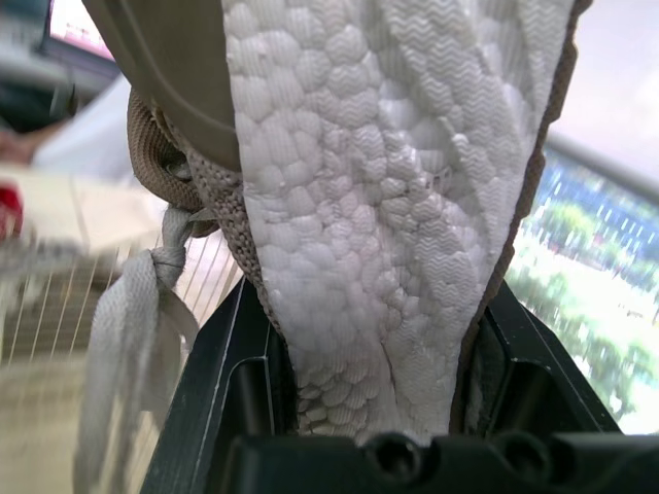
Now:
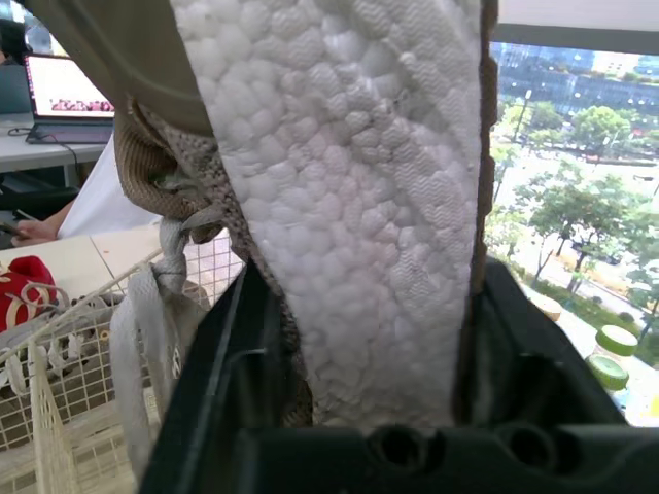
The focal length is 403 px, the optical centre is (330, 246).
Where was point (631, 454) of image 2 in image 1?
on the gripper
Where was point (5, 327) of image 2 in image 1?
out of view
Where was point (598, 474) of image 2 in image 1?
on the gripper
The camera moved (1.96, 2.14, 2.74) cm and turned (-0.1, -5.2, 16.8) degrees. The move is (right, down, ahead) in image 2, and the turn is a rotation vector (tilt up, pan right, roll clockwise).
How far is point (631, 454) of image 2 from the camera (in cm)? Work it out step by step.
Match in image 1: it moves with the camera, so can't triangulate
Depth ≈ 5.4 cm
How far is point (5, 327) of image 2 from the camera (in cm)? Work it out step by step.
Match in image 1: out of view, so can't triangulate
Depth ≈ 44.2 cm
